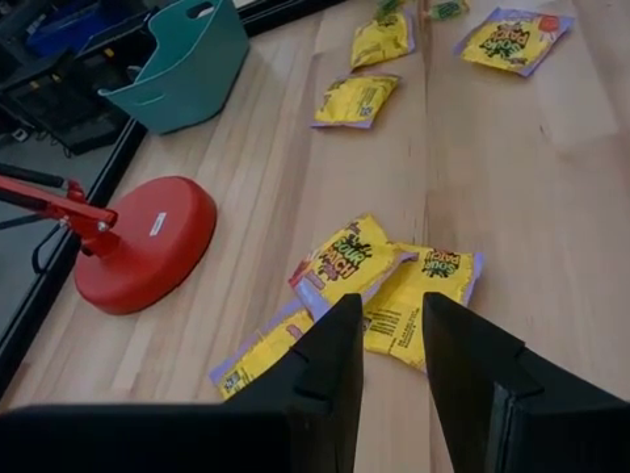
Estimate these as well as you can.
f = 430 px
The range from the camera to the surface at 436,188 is 31.5 cm.
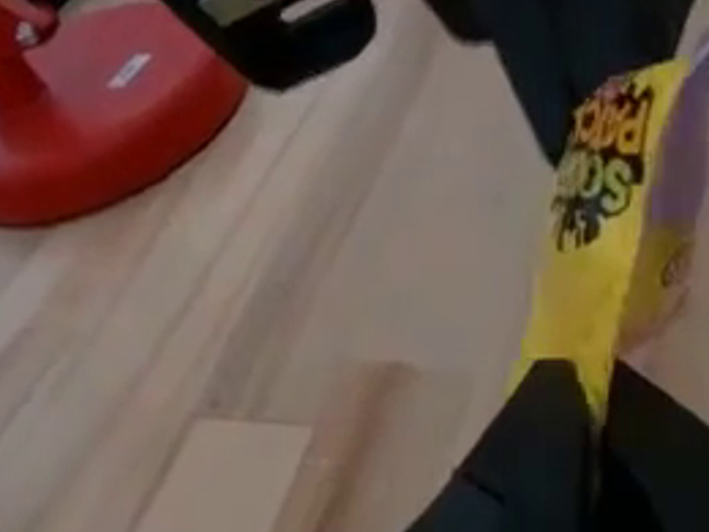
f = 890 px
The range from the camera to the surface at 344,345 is 29.0 cm.
